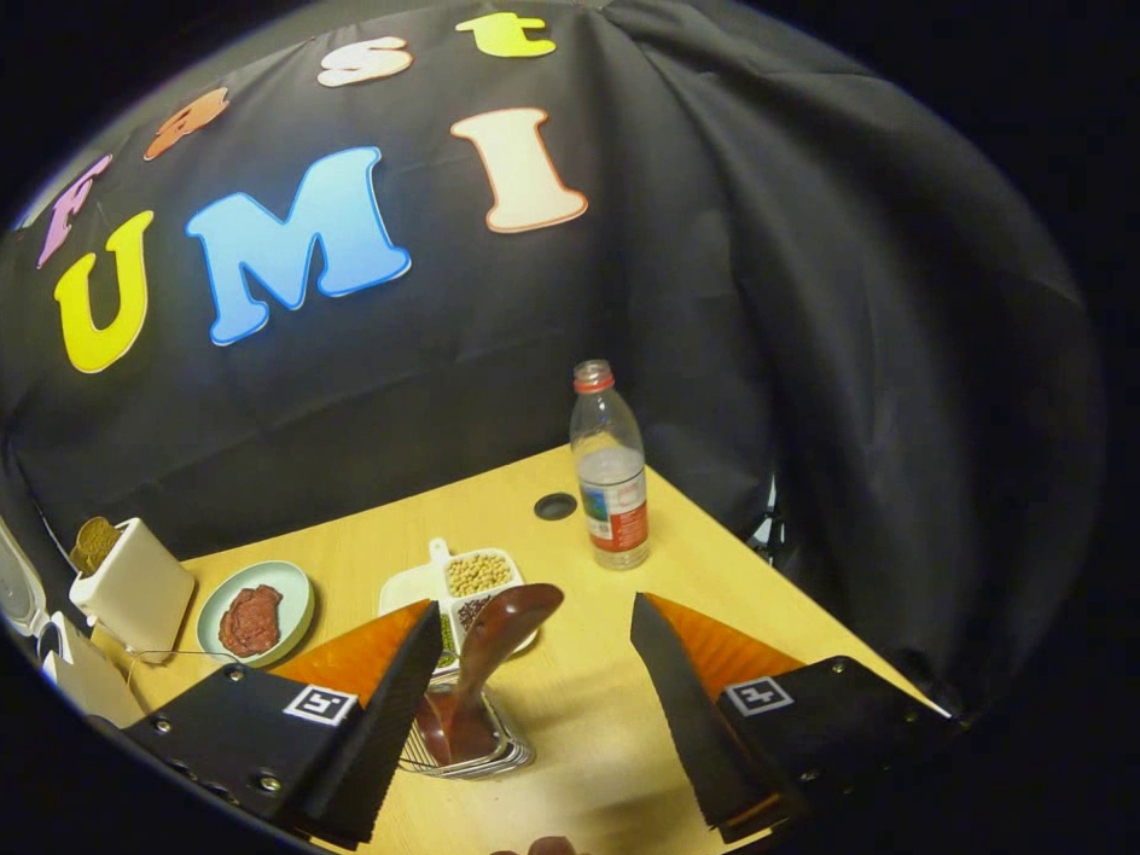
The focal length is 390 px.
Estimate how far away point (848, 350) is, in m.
0.40
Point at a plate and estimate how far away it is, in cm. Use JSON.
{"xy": [277, 575], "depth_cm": 40.4}
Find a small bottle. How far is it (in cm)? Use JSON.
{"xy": [604, 430], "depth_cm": 28.6}
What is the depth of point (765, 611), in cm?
25.4
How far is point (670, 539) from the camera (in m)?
0.37
